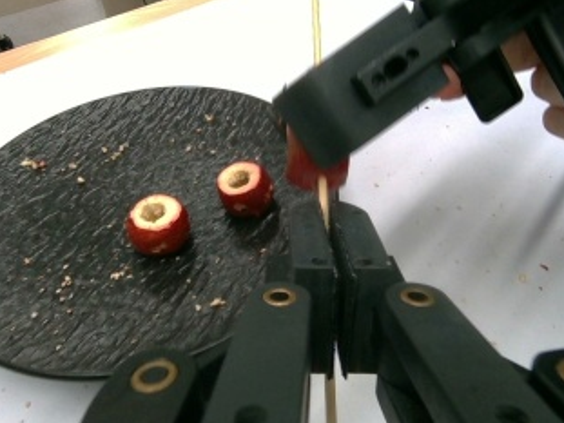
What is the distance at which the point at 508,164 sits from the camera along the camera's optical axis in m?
0.26

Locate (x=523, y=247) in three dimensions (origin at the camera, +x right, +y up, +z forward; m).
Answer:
(0.134, -0.020, 0.216)

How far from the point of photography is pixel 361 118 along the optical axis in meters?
0.10

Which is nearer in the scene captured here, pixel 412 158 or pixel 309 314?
pixel 309 314

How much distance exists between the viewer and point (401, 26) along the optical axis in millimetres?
103

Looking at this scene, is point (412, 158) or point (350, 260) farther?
point (412, 158)

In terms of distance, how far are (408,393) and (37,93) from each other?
0.36 meters

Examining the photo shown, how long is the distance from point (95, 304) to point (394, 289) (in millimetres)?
155

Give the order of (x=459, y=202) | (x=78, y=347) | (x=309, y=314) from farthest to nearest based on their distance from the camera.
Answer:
(x=459, y=202) → (x=78, y=347) → (x=309, y=314)

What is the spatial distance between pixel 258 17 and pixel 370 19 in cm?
12.1

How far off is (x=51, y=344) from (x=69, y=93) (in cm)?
23.6

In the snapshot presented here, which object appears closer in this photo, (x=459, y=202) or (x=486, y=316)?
(x=486, y=316)

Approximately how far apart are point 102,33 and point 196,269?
1.061 ft

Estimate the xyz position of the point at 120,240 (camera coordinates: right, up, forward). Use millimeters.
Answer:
(-86, -15, 209)

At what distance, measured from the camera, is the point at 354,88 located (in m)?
0.10

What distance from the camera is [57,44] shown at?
38.3cm

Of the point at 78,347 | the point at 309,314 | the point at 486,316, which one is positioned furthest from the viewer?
the point at 486,316

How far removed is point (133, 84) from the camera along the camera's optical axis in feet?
1.09

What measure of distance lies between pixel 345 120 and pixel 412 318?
5.5 cm

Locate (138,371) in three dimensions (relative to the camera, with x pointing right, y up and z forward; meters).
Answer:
(-0.020, -0.023, 0.056)

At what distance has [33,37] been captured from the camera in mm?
1751

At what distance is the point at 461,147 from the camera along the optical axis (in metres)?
0.28

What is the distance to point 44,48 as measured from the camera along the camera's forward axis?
380mm
